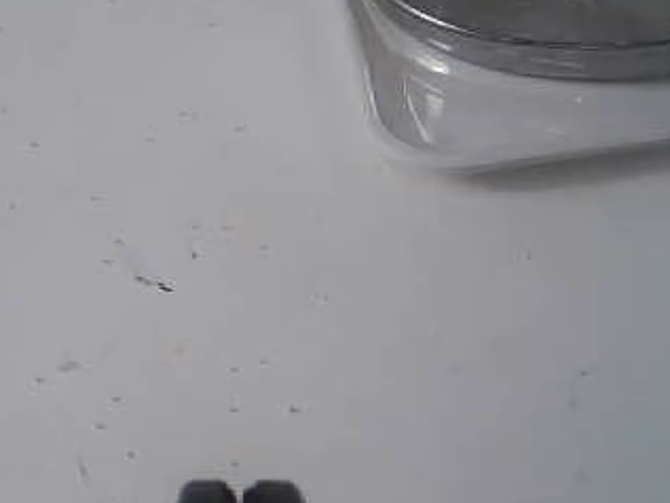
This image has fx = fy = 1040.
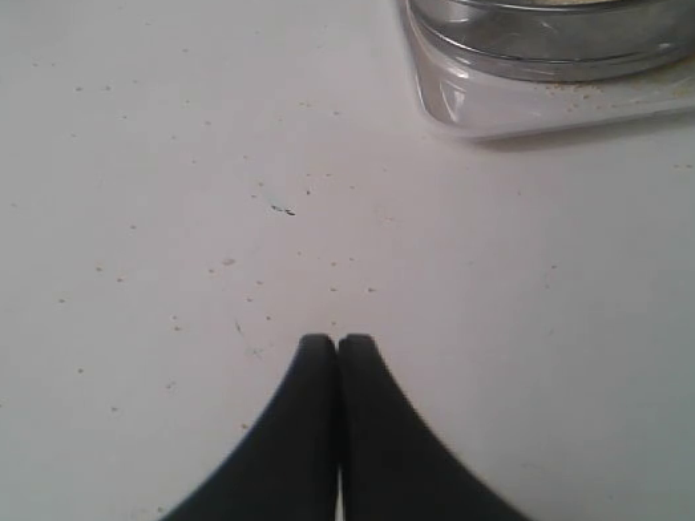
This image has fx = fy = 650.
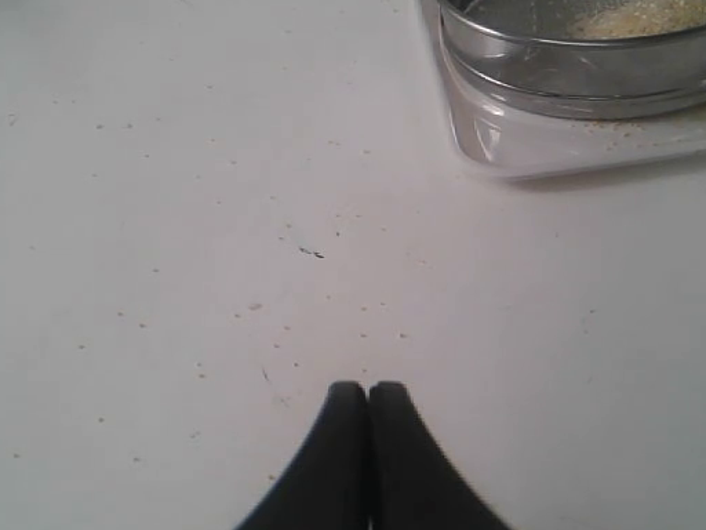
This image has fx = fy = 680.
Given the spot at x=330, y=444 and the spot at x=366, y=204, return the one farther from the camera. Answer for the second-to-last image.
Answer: the spot at x=366, y=204
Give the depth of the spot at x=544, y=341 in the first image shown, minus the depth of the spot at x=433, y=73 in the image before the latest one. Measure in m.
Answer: -0.082 metres
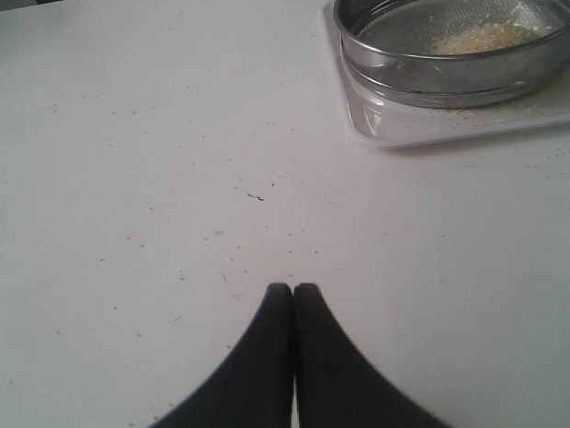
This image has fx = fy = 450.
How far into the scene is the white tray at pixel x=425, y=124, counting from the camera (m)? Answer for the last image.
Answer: 0.346 metres
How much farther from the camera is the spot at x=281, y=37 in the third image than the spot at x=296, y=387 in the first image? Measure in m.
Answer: 0.191 metres
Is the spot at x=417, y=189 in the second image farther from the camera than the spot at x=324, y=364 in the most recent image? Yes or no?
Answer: yes
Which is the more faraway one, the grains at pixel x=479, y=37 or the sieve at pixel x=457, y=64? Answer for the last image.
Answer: the grains
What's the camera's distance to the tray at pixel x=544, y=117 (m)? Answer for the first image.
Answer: 0.359 metres
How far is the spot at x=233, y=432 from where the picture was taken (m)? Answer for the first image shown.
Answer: 0.276 metres
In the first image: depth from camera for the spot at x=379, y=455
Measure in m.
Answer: 0.268 metres
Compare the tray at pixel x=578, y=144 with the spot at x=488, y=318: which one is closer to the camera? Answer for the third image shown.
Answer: the spot at x=488, y=318
